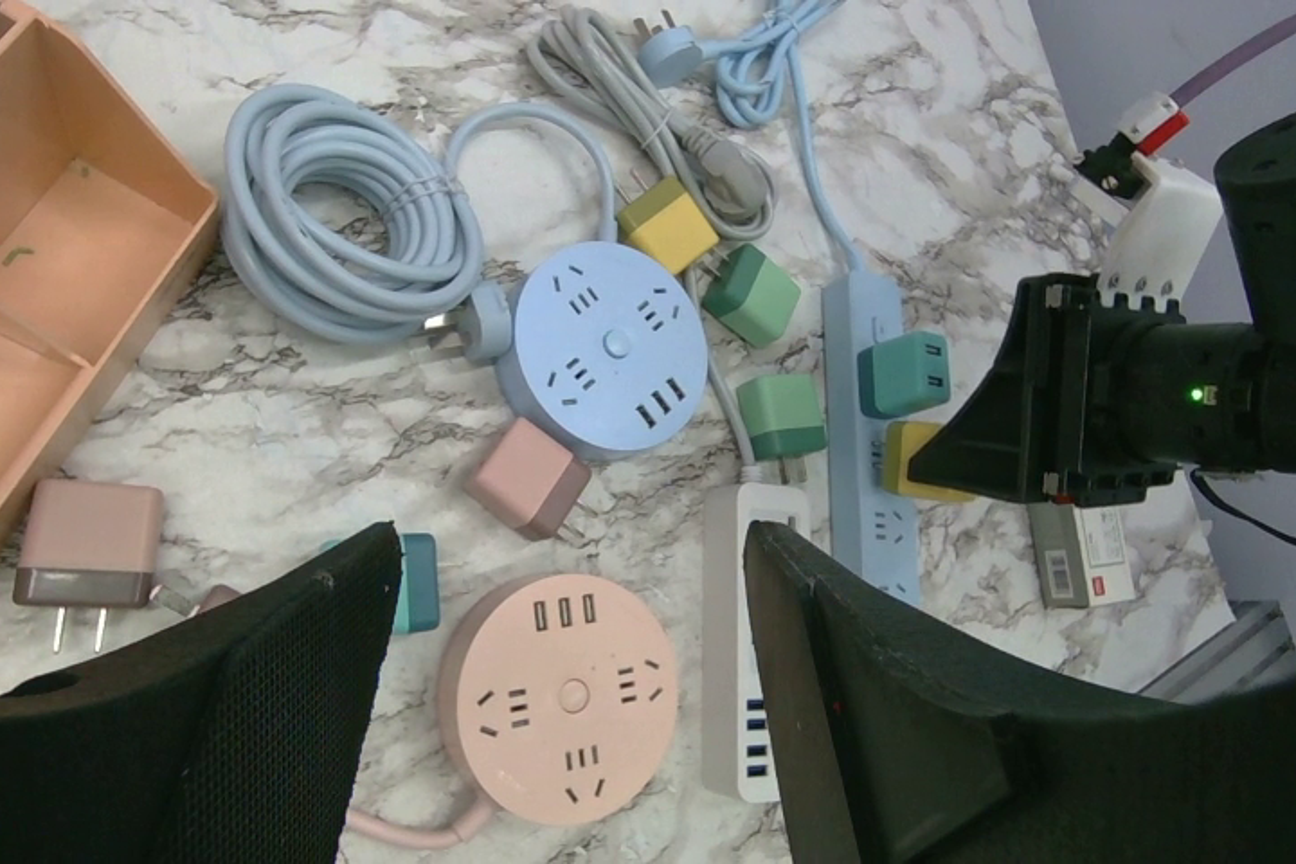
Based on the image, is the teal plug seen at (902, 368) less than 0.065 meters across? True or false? true
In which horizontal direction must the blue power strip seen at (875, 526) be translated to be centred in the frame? left
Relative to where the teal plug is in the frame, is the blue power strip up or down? down
